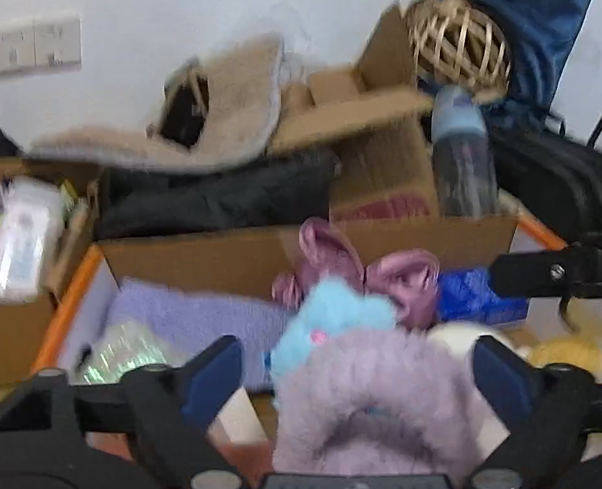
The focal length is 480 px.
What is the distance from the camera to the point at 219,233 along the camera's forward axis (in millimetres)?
363

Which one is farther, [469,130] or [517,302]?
[469,130]

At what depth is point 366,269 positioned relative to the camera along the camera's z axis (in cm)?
33.9

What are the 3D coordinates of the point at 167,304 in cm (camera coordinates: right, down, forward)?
(-8.4, 3.8, 29.2)

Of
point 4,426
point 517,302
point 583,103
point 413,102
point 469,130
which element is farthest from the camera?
point 583,103

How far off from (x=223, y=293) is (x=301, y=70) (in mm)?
534

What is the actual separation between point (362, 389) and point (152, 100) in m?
0.748

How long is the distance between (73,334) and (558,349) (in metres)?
0.269

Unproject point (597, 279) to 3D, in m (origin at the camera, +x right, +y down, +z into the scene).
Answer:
(0.083, 0.011, 0.117)

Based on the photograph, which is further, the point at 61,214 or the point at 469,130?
the point at 469,130

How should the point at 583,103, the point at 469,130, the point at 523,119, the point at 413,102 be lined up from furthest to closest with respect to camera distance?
the point at 583,103, the point at 523,119, the point at 469,130, the point at 413,102

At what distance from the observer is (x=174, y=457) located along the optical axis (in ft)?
0.229

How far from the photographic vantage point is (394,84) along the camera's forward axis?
0.598m

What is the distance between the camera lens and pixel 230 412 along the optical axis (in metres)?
0.232

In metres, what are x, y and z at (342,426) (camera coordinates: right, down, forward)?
(0.014, 0.068, 0.169)

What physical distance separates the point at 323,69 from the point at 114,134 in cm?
43.2

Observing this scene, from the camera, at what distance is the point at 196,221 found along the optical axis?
14.32 inches

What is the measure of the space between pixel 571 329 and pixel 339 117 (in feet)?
0.944

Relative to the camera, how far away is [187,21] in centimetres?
74.3

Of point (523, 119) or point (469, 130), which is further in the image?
point (523, 119)

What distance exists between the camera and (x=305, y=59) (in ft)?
2.493

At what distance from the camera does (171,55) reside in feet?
2.502

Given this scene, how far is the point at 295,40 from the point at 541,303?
602 millimetres
